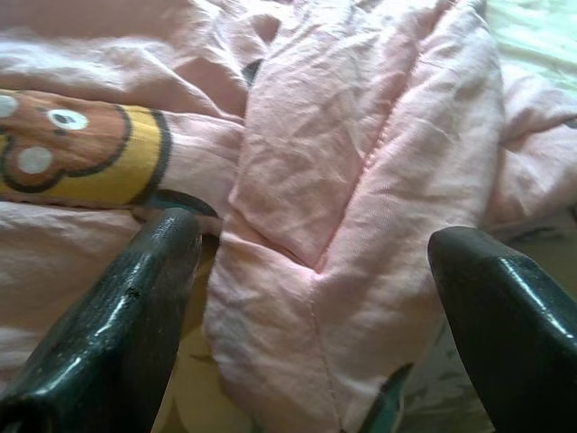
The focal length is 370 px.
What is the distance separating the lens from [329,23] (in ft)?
0.569

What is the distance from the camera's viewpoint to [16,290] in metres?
0.107

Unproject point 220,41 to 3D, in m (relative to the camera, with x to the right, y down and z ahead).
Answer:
(-0.033, -0.083, 0.173)

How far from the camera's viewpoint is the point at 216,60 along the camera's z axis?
164 mm

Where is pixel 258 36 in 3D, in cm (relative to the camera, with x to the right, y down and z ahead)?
(-1.7, -9.4, 19.0)

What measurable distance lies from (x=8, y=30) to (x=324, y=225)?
0.157 metres

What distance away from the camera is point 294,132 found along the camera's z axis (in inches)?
5.40

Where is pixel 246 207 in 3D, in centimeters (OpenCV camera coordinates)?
(-1.5, -0.3, 12.8)

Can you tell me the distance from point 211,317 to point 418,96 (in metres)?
0.116

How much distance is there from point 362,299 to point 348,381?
0.024 metres

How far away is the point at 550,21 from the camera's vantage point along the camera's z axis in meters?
0.352

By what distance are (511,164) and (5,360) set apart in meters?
0.191

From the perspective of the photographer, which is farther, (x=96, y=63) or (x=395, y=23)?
(x=395, y=23)

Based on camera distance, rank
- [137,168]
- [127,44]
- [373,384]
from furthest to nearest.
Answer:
1. [127,44]
2. [137,168]
3. [373,384]

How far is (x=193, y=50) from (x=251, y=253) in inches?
4.07

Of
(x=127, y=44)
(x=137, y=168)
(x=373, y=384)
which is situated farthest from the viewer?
(x=127, y=44)

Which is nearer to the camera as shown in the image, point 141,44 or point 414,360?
point 414,360

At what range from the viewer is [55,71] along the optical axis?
0.457 feet

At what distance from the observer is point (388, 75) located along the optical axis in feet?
0.502

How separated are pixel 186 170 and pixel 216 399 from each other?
0.277 ft

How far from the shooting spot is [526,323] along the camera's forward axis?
0.061 meters

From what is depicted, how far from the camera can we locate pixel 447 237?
0.307ft

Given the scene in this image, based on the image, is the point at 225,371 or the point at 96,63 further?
the point at 96,63
